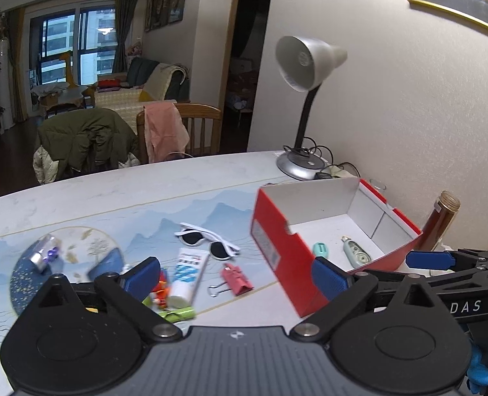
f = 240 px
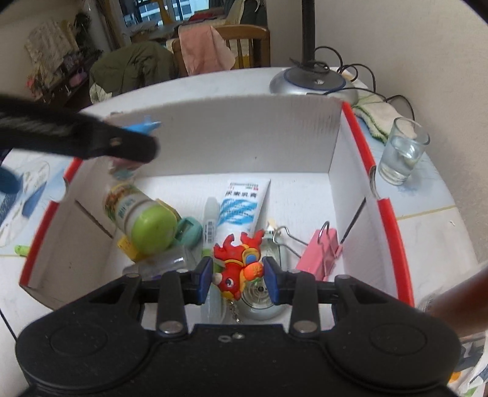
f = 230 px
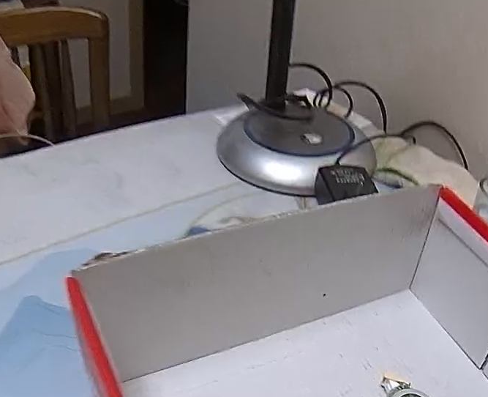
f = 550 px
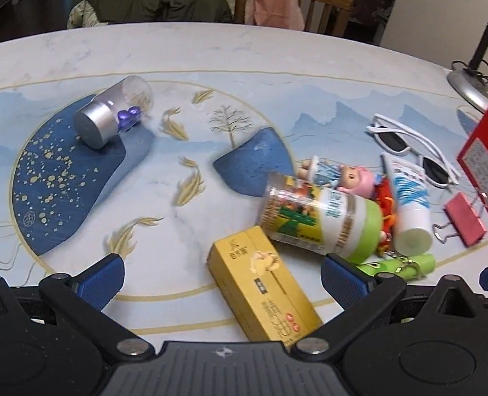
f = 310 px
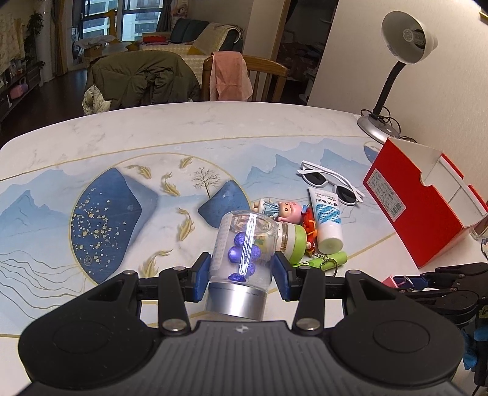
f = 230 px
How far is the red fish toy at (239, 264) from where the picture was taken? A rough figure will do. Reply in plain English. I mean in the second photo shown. Depth: 6 inches.
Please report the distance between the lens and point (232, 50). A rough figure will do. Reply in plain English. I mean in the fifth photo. Looks like 69 inches.
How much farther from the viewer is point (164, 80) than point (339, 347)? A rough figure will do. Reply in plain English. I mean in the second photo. Approximately 39 inches.
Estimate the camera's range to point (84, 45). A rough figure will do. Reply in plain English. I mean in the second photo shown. The depth is 107 inches.
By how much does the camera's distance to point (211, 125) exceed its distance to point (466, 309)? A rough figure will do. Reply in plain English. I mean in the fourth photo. Something like 9 inches.
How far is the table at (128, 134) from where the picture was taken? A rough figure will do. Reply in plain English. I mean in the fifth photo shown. Maybe 16 inches.
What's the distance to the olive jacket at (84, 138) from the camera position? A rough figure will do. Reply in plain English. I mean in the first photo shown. The olive jacket at (84, 138) sits about 41 inches away.
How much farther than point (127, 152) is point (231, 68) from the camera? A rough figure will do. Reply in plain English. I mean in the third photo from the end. My estimate is 19 inches.
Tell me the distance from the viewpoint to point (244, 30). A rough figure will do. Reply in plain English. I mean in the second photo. I'd say 32 inches.
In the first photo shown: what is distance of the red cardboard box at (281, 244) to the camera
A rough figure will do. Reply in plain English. 15 inches or so.
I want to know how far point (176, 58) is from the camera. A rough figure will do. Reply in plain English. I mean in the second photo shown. The depth is 35 inches.
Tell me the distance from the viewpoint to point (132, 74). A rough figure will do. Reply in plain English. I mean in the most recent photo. Point (132, 74) sits about 36 inches away.
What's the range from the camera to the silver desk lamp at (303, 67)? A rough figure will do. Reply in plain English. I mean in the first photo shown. Roughly 20 inches.
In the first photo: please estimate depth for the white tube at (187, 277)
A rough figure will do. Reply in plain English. Roughly 14 inches.
